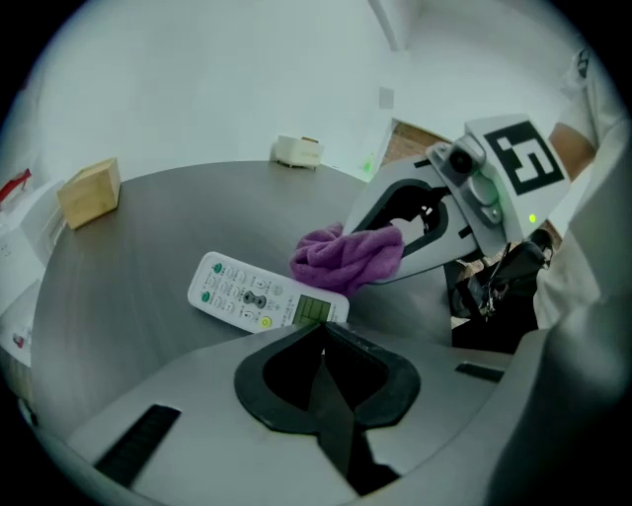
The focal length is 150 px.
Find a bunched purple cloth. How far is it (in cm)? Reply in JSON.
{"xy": [346, 258], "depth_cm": 10.3}
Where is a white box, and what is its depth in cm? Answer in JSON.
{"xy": [295, 150], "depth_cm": 56.9}
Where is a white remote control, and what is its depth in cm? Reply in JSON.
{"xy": [260, 294], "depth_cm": 10.6}
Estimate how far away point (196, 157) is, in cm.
39.5
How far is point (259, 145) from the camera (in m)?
0.572
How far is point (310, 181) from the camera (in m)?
0.498
